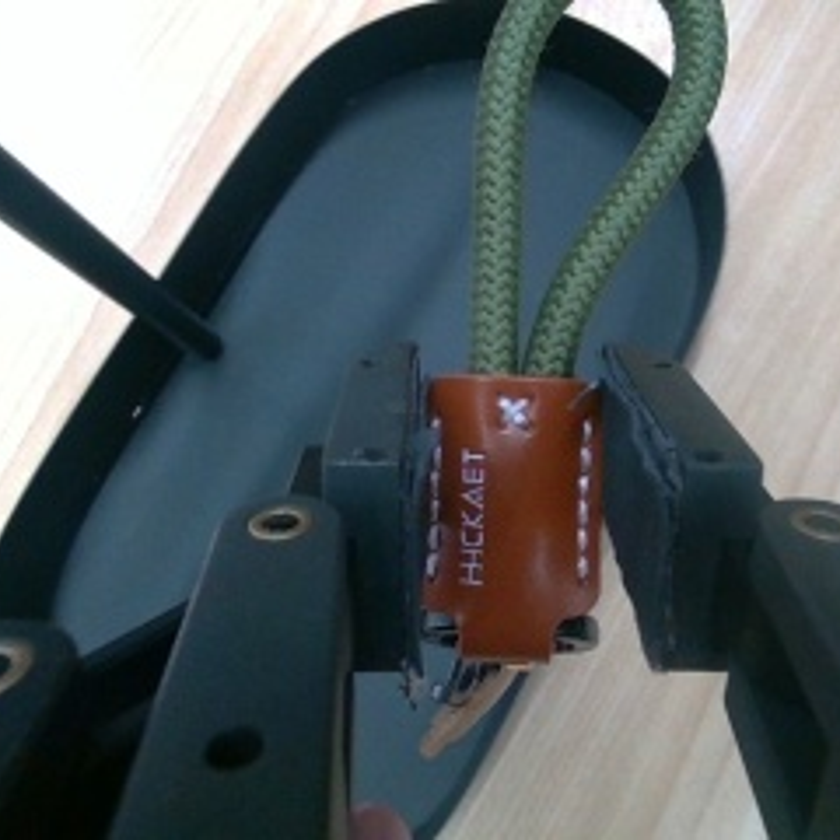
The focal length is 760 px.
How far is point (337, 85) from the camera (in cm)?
26.4
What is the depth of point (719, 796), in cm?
22.2
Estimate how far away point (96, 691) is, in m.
0.07
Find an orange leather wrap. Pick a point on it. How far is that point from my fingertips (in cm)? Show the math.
Where the fingertips would meet: pixel (495, 387), depth ≈ 10.8 cm
Orange leather wrap: pixel (516, 460), depth ≈ 9.2 cm
Forward = object depth - fingertip depth = 9.2 - 10.8 = -1.6 cm
Right of the fingertips ≈ 0.2 cm
Down from the fingertips ≈ 0.9 cm
Straight-line distance = sqrt(forward^2 + right^2 + down^2) = sqrt((-1.6)^2 + 0.2^2 + 0.9^2) = 1.8 cm
